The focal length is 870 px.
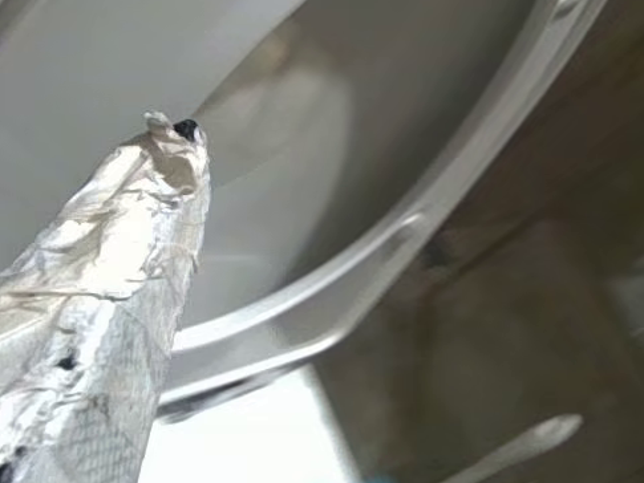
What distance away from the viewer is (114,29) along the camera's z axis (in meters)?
0.293

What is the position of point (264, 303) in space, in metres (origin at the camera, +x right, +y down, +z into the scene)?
(-0.032, 0.037, 0.537)

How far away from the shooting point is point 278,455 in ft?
2.012

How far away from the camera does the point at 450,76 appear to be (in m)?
0.459

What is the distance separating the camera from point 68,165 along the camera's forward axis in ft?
1.075

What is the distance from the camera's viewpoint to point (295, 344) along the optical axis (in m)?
0.613

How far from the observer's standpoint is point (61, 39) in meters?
0.288

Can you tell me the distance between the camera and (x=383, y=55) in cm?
44.2

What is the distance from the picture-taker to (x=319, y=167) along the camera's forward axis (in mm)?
495

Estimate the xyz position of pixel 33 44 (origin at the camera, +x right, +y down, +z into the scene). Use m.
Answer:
(-0.089, -0.062, 0.284)

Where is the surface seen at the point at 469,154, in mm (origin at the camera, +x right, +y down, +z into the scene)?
(87, -51, 496)

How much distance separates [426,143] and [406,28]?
9.0 cm

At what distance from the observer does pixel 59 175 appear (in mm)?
329
